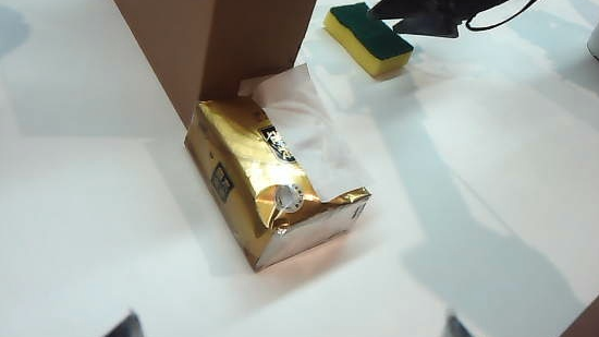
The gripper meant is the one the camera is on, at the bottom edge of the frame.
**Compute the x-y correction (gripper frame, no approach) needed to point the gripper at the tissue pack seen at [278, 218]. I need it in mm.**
left 37; down 148

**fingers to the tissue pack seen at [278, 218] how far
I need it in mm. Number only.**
268

